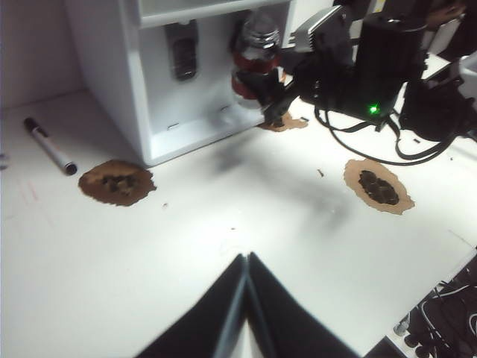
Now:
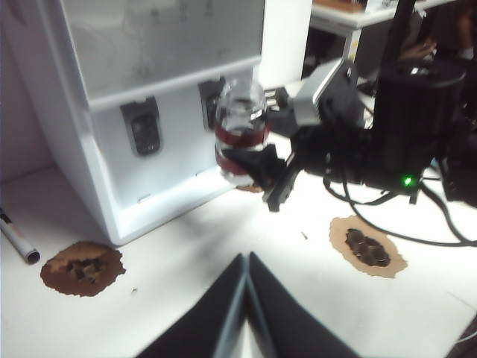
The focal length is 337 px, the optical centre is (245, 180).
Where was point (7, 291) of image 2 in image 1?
[48, 196]
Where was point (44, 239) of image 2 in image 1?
[80, 155]
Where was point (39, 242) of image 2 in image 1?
[76, 157]
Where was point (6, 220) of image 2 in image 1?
[43, 134]
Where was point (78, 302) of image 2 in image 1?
[114, 210]
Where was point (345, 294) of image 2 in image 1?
[354, 225]
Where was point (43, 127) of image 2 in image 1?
[78, 49]
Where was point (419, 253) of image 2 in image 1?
[426, 197]
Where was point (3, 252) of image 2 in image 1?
[42, 162]
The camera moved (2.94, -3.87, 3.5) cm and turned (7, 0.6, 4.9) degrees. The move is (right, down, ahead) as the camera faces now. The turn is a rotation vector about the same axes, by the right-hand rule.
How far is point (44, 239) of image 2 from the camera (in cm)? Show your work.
Same point in image 1: (80, 155)
Lens distortion: small
Without the rotation = (80, 155) rotated by (-7, -0.6, -4.9) degrees = (76, 211)
Shift in x = 76 - 44 = 32 px
Pixels from centre = 76 - 245 = -169 px
Depth = (focal length * move right - pixels from centre * move ahead) / shift = (337 * 2.94 - (-169) * 3.5) / 32 = (990.78 - (-591.5)) / 32 = 1582.28 / 32 = 49.4 cm
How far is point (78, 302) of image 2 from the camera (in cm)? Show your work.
Same point in image 1: (114, 210)
Lens distortion: small
Without the rotation = (114, 210) rotated by (-7, -0.6, -4.9) degrees = (112, 264)
Shift in y = 264 - 302 = -38 px
Pixels from centre = 264 - 180 = 84 px
Depth = (focal length * move down - pixels from centre * move ahead) / shift = (337 * (-3.87) - 84 * 3.5) / (-38) = (-1304.19 - 294) / (-38) = -1598.19 / (-38) = 42.1 cm
